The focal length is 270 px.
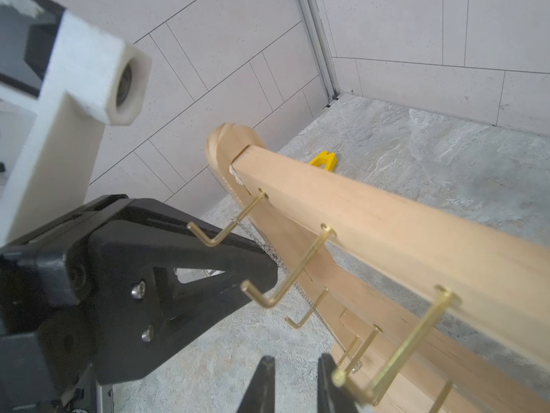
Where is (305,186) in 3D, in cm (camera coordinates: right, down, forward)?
(1.2, -0.7, 9.9)

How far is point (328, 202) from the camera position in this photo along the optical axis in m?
0.091

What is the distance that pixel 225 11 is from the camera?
56.3cm

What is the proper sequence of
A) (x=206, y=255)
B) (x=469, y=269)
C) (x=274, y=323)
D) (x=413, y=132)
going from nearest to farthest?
1. (x=469, y=269)
2. (x=206, y=255)
3. (x=274, y=323)
4. (x=413, y=132)

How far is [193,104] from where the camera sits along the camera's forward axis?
0.603 metres

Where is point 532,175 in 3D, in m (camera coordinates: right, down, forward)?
(0.343, -0.039, 0.332)

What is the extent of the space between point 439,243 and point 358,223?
0.91 inches

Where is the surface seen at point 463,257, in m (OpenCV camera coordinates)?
(0.046, 0.012, 0.062)

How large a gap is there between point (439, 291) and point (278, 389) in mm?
318

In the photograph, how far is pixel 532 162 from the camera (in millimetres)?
343

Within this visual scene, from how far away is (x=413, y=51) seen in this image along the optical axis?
0.475m

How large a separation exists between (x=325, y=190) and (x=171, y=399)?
1.375 feet

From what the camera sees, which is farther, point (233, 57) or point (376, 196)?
point (233, 57)

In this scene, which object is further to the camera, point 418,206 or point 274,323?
point 274,323

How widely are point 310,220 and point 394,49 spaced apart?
539 millimetres

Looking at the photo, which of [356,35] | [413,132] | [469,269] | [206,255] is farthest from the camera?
[356,35]

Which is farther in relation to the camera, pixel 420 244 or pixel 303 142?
pixel 303 142

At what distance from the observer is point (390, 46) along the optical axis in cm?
50.7

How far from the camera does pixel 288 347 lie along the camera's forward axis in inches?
13.79

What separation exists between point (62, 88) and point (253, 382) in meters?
0.125

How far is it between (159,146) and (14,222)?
517 millimetres

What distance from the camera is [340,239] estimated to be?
0.093 m

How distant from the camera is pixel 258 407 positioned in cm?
6.9
